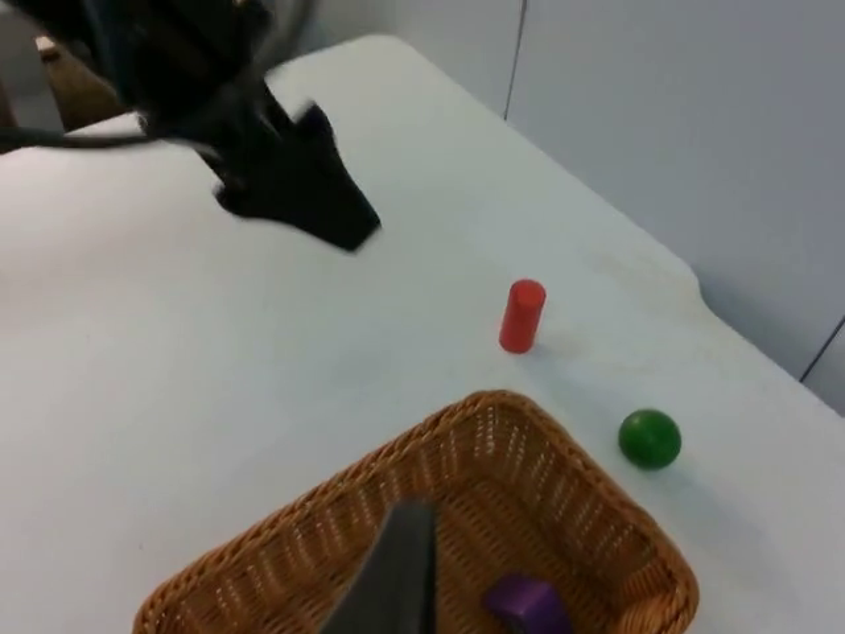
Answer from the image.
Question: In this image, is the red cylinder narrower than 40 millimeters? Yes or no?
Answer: Yes

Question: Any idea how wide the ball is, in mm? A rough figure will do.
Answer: 44 millimeters

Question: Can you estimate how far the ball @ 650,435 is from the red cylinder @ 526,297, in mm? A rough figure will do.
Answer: 143 millimeters

